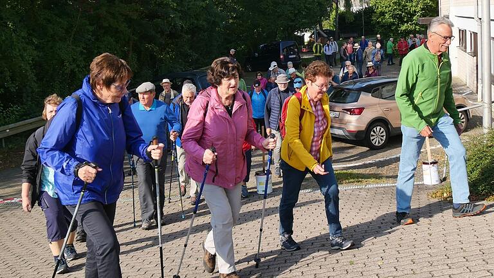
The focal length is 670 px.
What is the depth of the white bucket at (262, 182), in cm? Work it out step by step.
Edge pixels: (263, 170), (263, 195)
Actual span ≈ 38.7 cm
Apparent span = 195 − 170 = 25 px
Depth = focal length × actual span ÷ apparent span = 670 × 38.7 ÷ 25 = 1037.2 cm
